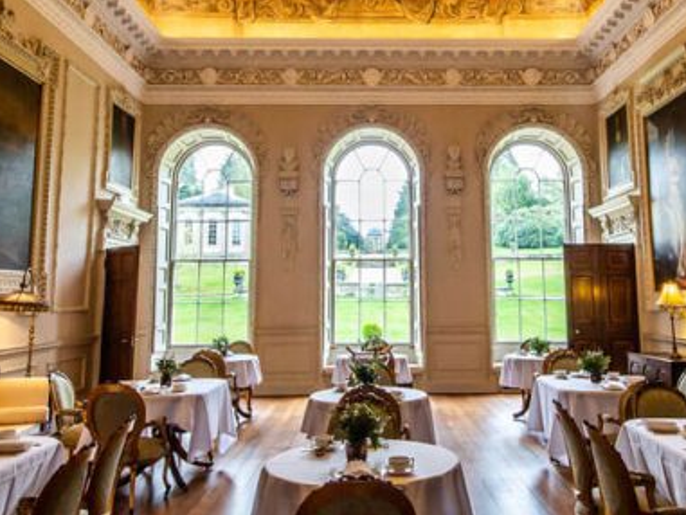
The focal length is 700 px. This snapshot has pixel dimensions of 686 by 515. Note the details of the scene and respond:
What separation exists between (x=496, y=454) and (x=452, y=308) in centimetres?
412

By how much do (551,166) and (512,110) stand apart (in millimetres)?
1306

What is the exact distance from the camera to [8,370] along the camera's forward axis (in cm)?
744

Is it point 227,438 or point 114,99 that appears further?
point 114,99

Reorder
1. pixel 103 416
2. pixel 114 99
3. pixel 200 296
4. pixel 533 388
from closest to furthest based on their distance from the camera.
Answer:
1. pixel 103 416
2. pixel 533 388
3. pixel 114 99
4. pixel 200 296

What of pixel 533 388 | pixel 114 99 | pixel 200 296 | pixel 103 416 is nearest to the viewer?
pixel 103 416

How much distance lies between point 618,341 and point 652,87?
354 centimetres

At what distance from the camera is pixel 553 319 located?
12.0 m

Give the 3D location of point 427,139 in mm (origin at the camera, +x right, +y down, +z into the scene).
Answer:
(1433, -1999, 11601)

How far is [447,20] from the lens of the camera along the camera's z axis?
38.0ft

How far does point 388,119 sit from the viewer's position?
11626 mm

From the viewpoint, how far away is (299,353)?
11.5 meters

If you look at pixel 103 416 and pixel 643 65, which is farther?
pixel 643 65

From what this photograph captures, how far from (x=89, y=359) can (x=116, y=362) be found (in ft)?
1.16

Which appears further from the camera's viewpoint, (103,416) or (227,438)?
(227,438)

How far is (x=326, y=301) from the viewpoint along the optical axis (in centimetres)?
1189

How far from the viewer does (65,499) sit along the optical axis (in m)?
3.41

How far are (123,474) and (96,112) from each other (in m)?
5.13

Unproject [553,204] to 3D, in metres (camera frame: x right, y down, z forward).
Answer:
(3.69, -0.94, 12.04)

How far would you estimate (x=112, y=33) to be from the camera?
10.1 m

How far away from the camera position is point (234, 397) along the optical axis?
355 inches

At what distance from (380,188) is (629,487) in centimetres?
906

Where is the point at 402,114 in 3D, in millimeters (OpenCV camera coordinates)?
(1013, -2434, 11638)
